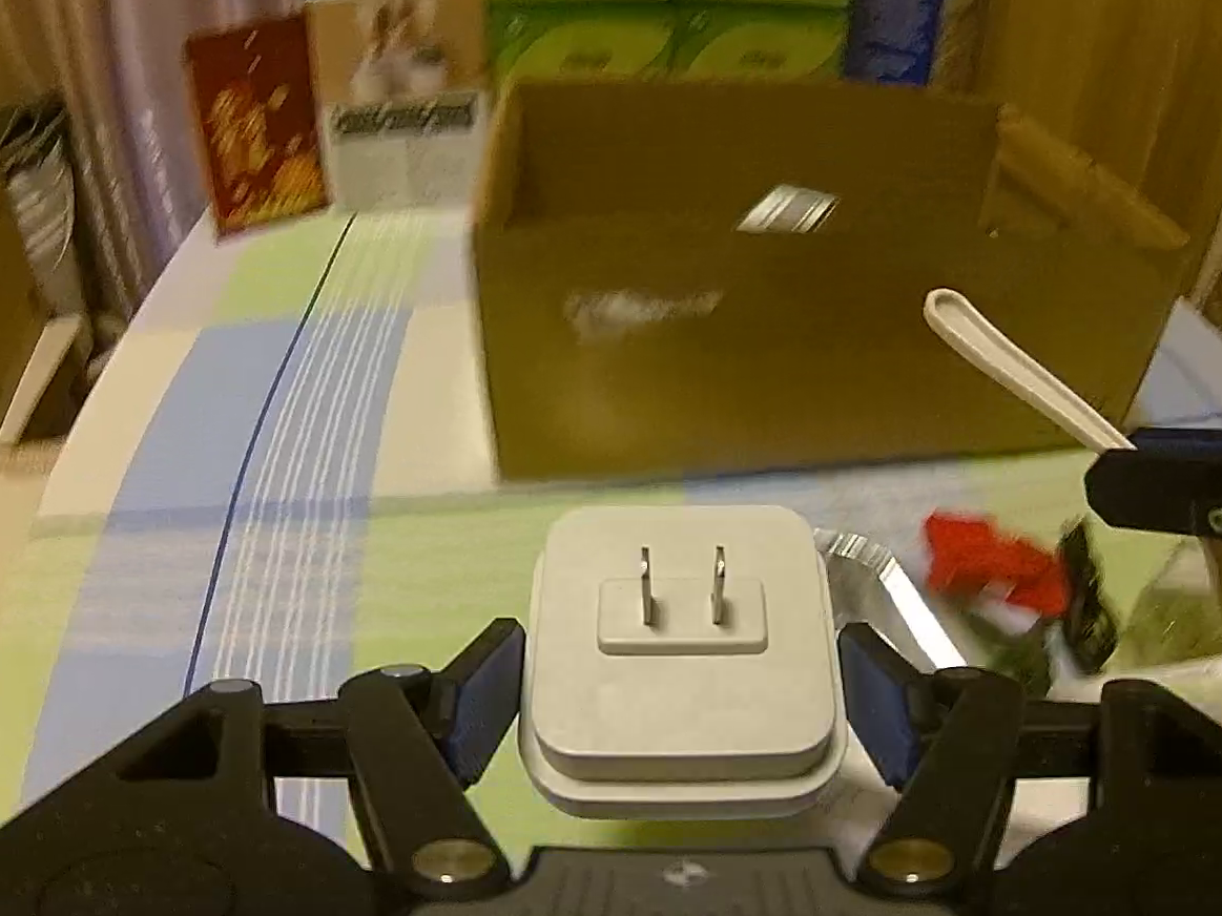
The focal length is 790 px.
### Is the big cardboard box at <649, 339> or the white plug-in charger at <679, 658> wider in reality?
big cardboard box

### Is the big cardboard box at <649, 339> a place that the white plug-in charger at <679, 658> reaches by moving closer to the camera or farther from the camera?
farther

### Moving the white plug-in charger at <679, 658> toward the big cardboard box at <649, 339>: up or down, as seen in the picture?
up

